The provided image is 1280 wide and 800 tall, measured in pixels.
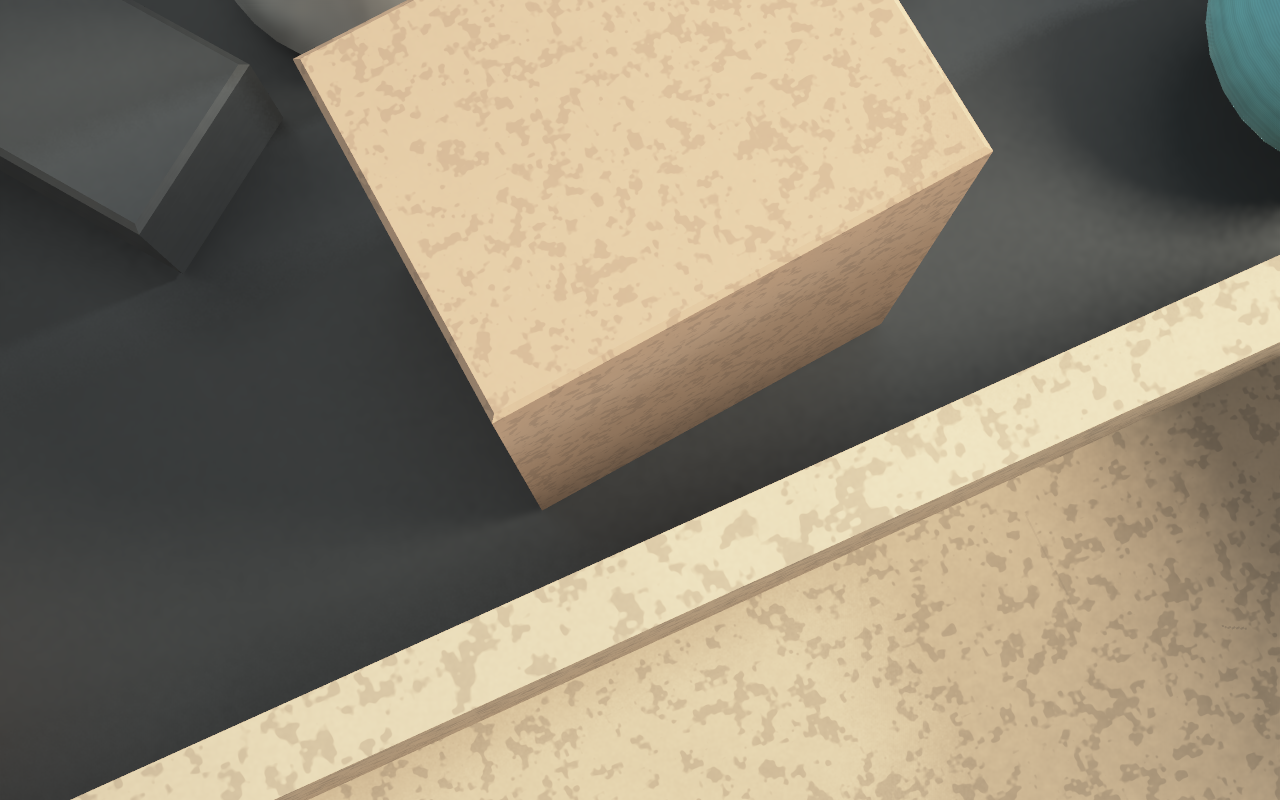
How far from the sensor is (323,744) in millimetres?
190

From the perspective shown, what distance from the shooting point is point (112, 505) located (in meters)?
0.270

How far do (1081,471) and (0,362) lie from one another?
0.624ft

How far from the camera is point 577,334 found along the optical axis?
182 millimetres

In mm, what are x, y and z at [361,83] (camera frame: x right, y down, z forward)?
(-34, -38, 188)

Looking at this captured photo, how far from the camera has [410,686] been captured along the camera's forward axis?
0.626 ft

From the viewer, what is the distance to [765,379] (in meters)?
0.264

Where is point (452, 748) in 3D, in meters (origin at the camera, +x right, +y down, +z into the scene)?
(-0.031, 0.058, 0.260)

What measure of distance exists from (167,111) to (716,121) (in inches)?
4.39

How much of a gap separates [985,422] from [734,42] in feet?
0.187

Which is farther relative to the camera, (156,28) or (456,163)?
(156,28)

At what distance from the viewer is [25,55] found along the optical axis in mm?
257

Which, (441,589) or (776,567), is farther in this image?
(441,589)

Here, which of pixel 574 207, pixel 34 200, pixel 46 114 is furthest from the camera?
pixel 34 200

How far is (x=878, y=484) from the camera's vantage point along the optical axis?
195mm

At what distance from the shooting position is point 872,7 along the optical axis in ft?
0.621

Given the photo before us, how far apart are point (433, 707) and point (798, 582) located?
91 millimetres
